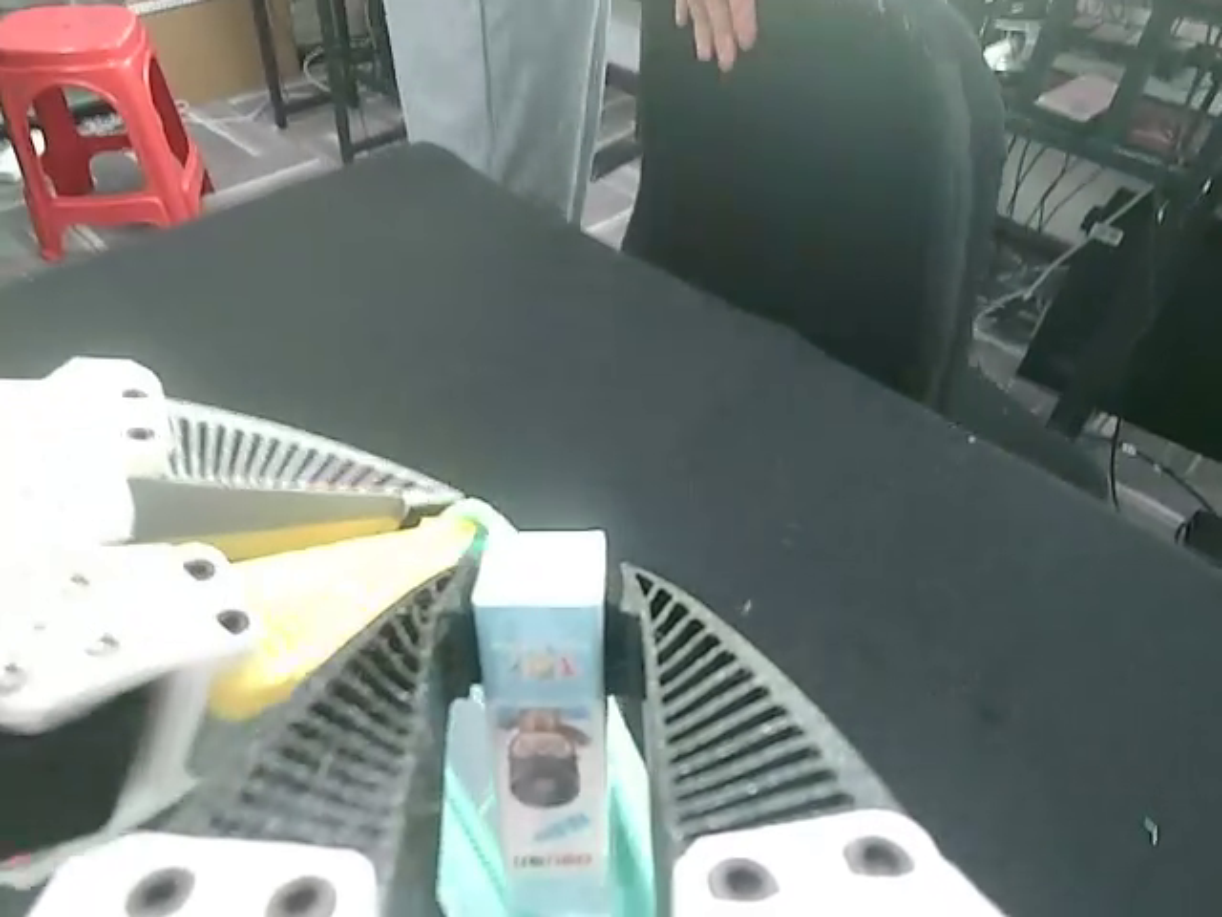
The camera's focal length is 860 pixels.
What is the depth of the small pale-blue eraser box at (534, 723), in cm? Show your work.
True size ≈ 1.6 cm
Endpoints: (489, 724), (603, 723)
Size in the image = √((603 - 489)² + (724 - 723)²) = 114 px
Distance from the camera = focal length · true size / size in the image = 860 · 1.6 / 114 = 12.1 cm
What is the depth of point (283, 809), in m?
0.08
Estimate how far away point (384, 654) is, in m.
0.10
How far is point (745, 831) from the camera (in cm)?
7.8
